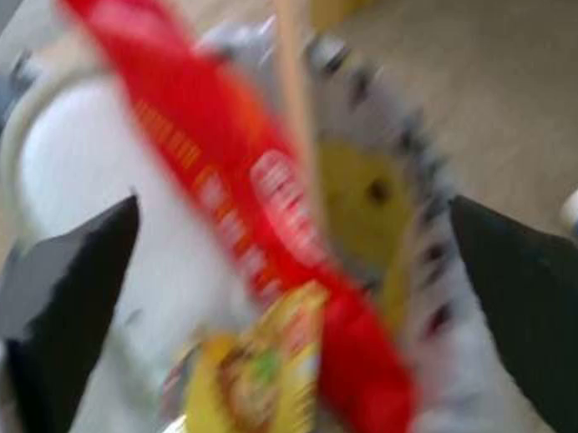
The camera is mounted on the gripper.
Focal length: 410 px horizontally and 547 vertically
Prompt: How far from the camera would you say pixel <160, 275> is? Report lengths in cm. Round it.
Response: 18 cm

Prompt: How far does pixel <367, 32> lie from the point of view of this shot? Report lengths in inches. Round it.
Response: 35 in

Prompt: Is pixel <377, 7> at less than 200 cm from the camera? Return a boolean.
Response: true

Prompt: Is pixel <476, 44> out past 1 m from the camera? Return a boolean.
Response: false

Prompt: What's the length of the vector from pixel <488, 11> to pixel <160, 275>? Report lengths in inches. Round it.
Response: 35 in

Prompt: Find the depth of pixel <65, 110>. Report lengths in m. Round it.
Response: 0.16 m

